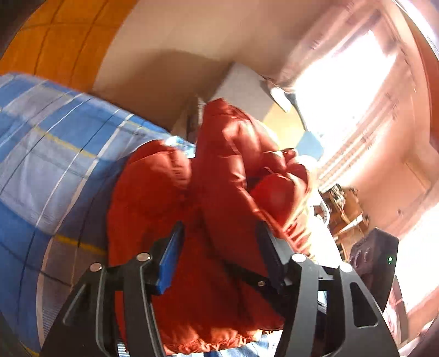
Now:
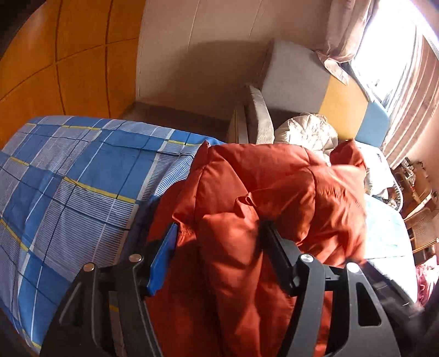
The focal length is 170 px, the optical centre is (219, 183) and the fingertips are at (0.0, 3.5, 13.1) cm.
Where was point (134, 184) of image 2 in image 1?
[96, 145]
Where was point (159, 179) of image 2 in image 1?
[117, 146]
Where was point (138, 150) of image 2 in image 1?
[102, 121]
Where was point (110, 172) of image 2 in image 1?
[76, 132]
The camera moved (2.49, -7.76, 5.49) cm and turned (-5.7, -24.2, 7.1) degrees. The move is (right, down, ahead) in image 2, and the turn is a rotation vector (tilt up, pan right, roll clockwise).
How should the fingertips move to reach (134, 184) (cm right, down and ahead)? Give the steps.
Match in image 1: (96, 145)
Lens distortion: too large to triangulate
Depth by eye ≈ 25.6 cm
Right of the camera ≈ -14.1 cm
Down from the camera ≈ 0.2 cm
From the fingertips = (right, down, depth) - fingertips = (-14.1, 0.2, 25.6) - (0.0, 3.5, 13.1) = (-14.1, -3.3, 12.5) cm
Is that point where the fingertips would close? no
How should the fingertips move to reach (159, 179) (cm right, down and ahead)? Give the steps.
Match in image 1: (117, 146)
Lens distortion: too large to triangulate
Depth by eye ≈ 27.1 cm
Right of the camera ≈ -9.9 cm
Down from the camera ≈ -0.8 cm
From the fingertips = (right, down, depth) - fingertips = (-9.9, -0.8, 27.1) - (0.0, 3.5, 13.1) = (-9.9, -4.3, 14.0) cm
Is that point where the fingertips would close? no
